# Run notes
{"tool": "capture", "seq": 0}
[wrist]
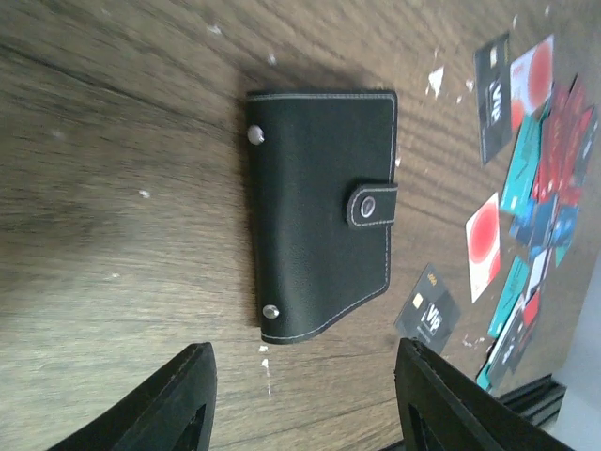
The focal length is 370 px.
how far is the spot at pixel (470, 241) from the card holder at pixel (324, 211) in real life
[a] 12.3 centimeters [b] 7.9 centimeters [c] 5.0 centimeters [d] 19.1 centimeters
d
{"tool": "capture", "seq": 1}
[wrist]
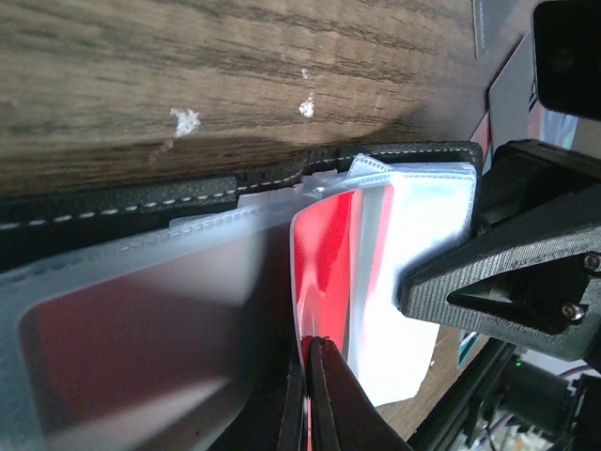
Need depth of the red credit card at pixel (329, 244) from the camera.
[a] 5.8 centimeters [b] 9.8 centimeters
b
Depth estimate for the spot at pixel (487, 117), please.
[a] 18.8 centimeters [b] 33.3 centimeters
a
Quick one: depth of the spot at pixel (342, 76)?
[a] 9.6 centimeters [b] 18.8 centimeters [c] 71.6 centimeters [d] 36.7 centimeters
a
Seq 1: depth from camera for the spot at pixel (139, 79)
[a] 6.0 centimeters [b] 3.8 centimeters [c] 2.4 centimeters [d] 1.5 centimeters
a
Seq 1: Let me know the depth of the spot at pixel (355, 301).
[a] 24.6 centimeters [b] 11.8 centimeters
b
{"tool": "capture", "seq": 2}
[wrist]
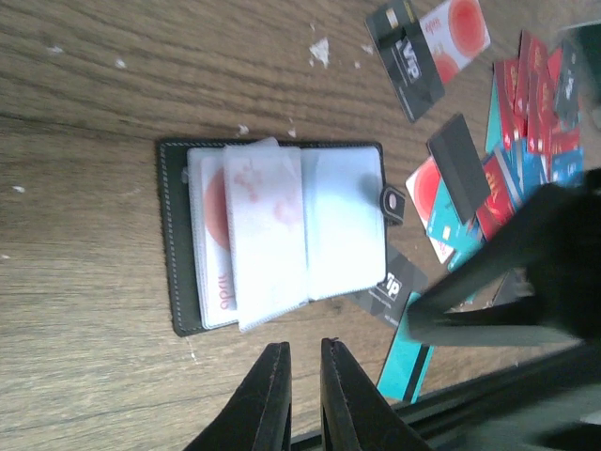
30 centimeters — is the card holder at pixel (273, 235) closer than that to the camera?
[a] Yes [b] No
a
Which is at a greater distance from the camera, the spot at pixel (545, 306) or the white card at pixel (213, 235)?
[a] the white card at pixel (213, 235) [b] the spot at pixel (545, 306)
a
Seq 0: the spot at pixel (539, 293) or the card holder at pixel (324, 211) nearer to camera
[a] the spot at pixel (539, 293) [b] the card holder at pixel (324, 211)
b
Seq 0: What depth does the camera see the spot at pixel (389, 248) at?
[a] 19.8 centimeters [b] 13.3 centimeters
a
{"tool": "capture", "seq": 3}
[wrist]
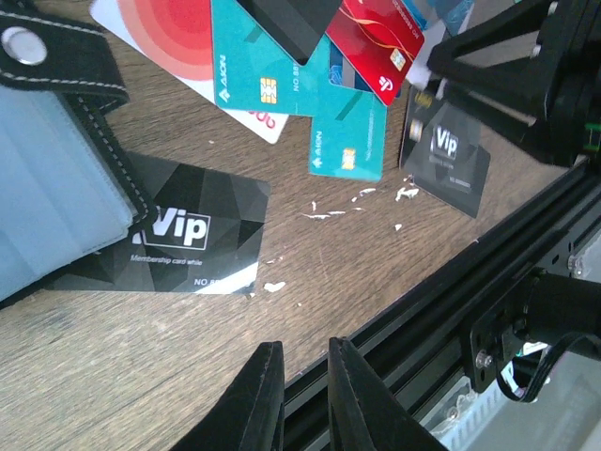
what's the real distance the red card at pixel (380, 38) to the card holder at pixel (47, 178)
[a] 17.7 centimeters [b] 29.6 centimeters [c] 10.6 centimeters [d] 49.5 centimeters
a
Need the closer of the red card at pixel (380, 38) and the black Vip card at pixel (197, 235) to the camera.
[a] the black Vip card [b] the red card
a
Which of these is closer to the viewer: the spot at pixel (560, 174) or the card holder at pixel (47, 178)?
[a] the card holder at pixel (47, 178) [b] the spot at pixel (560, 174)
a
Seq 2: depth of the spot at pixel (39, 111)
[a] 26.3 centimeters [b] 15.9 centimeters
b
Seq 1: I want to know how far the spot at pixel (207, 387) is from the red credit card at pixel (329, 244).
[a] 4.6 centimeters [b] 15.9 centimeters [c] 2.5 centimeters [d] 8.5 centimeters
a
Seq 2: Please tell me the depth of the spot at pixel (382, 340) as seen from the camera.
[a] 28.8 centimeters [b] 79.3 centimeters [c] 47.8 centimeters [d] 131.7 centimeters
a
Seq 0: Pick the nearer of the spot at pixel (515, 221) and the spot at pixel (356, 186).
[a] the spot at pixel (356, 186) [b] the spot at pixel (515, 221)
a
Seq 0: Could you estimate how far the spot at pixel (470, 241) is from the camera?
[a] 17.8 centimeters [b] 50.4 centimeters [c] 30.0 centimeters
c
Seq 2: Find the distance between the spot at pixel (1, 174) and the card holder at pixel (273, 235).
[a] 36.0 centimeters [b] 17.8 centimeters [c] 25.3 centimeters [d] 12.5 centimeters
d
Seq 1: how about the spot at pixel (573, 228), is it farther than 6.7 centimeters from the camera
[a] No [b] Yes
b
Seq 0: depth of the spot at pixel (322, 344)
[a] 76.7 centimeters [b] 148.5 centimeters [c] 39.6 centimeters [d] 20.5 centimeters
d
